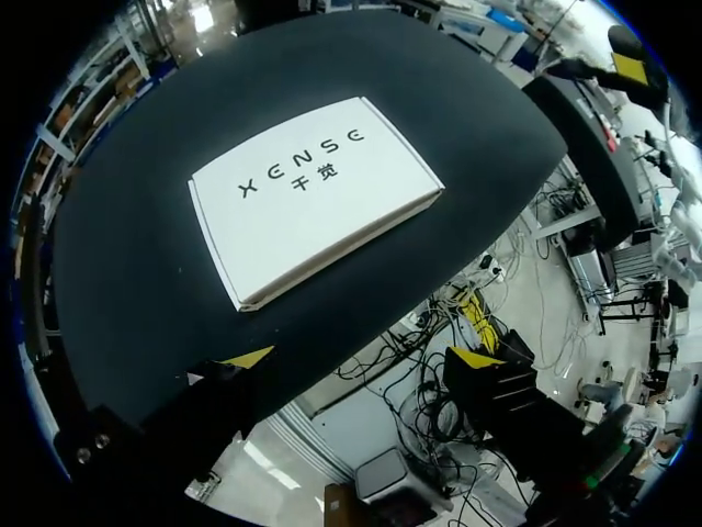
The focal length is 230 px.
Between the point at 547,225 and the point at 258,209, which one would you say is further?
the point at 547,225

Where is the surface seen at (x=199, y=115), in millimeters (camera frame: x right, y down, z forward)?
(-245, -236, 223)

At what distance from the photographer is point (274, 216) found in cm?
16.7

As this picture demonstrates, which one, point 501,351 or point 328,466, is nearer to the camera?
point 328,466

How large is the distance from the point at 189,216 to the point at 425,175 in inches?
9.89

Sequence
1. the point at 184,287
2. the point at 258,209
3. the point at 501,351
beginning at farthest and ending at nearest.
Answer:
the point at 501,351, the point at 184,287, the point at 258,209

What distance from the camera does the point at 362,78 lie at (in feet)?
0.85

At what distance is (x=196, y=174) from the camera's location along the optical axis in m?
0.17

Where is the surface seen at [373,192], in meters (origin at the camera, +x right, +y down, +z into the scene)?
(0.010, -0.064, 0.180)

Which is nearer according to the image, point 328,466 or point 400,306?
point 400,306

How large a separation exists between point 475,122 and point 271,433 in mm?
1243

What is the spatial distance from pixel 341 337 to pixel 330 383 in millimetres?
801

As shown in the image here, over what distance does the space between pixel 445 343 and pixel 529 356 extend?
1.860 ft

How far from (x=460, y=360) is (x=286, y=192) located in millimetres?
166

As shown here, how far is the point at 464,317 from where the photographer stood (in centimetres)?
93.6

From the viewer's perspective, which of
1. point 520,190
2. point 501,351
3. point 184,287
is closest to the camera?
point 184,287

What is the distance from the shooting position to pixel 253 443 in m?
0.79

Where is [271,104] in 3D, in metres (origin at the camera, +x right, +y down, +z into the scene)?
(-0.121, -0.225, 0.235)

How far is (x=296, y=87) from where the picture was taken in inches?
9.60

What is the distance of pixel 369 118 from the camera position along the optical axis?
19.5 centimetres

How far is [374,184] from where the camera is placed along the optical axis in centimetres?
18.1

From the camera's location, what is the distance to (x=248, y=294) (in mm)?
155

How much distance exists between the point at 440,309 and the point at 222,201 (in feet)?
3.03
